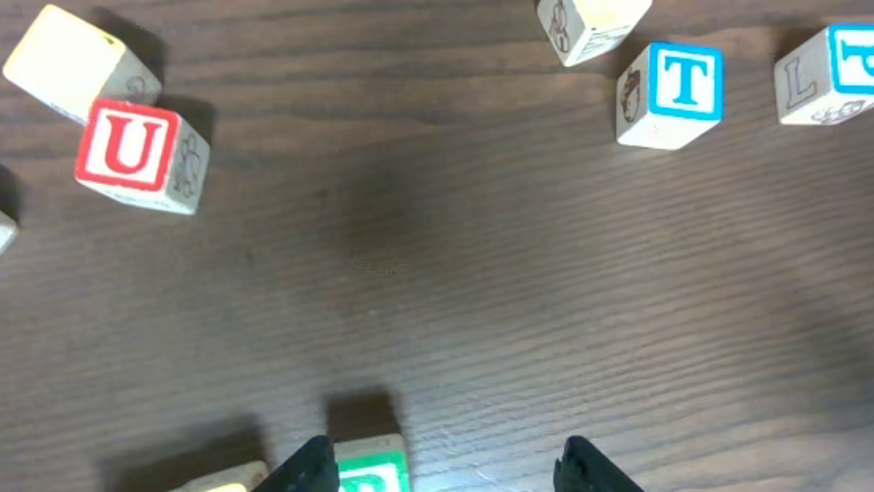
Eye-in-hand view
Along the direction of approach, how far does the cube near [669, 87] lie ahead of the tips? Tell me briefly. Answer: 139 mm or so.
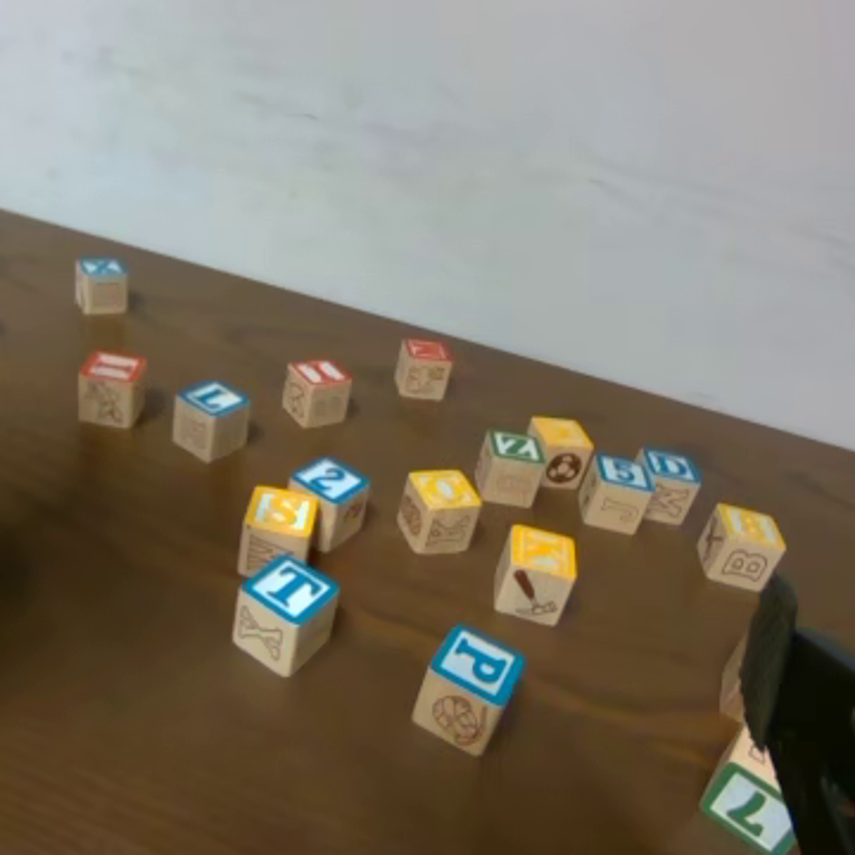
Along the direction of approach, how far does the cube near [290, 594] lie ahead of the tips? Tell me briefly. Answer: 175 mm or so.
